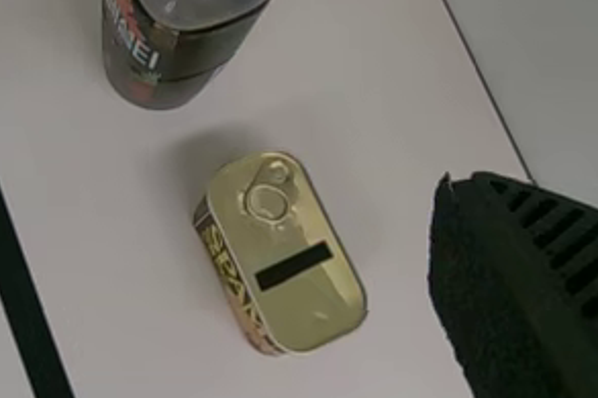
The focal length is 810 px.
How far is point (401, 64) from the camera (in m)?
0.502
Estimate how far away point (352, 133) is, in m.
0.479
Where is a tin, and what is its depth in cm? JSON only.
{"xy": [280, 254], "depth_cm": 39.9}
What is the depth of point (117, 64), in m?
0.417
